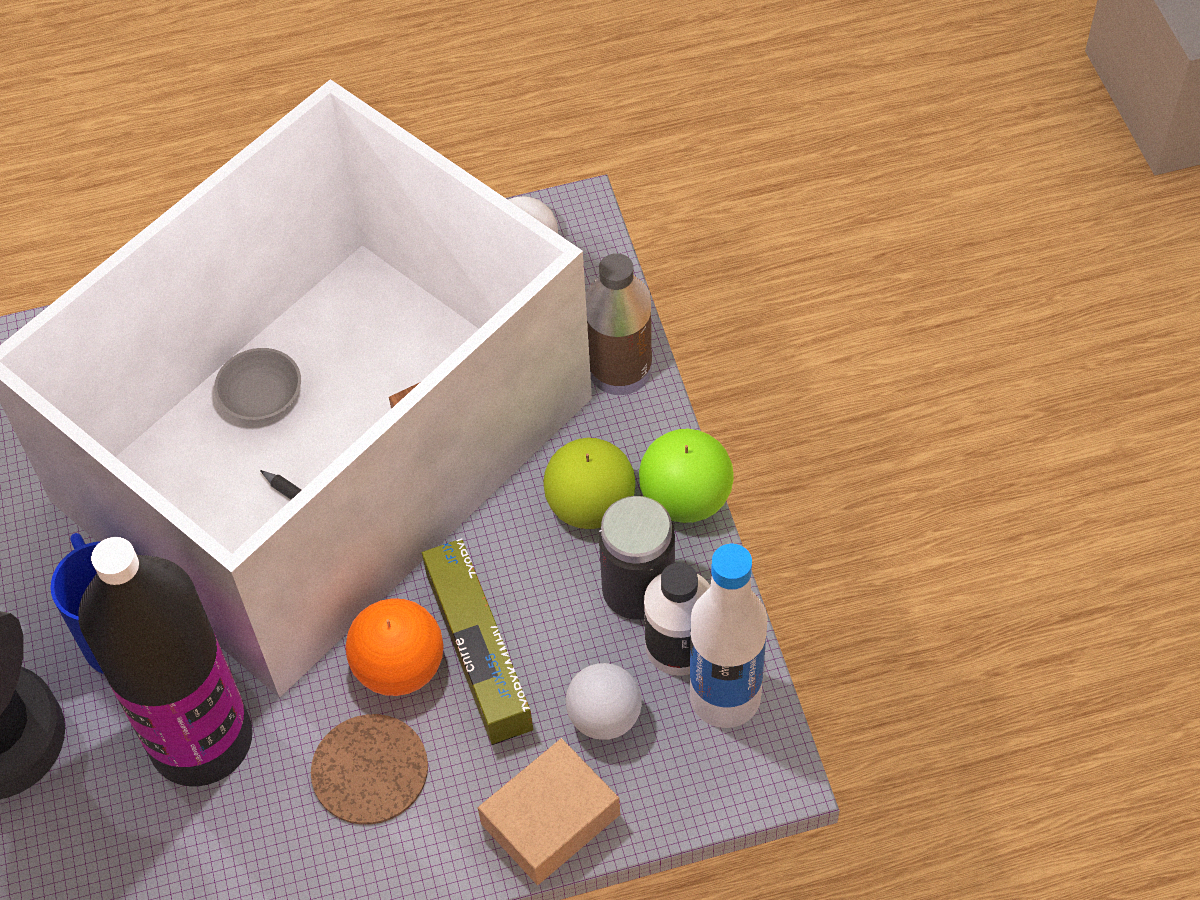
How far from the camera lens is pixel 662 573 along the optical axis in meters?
1.62

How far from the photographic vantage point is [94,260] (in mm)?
2806

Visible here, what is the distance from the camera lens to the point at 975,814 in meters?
2.33

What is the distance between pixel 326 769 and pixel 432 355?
16.66 inches

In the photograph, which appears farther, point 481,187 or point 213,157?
point 213,157

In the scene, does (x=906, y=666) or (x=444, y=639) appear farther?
(x=906, y=666)

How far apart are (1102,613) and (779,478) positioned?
0.43 metres

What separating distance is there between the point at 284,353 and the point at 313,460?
0.11 metres

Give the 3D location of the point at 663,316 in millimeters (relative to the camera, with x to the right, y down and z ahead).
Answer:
(86, -181, 2723)

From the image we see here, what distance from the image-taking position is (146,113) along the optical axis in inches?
116.14

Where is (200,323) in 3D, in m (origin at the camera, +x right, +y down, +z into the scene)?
(-0.362, -0.115, 1.822)

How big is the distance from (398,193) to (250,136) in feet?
3.83

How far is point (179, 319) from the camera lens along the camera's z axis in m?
1.79

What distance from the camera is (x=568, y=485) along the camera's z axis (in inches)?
68.10

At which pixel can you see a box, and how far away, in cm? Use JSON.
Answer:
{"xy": [549, 811], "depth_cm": 160.2}

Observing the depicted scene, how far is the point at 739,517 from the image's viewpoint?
8.368 ft

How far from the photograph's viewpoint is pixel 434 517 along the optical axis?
1741mm

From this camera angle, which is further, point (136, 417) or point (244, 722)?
point (136, 417)
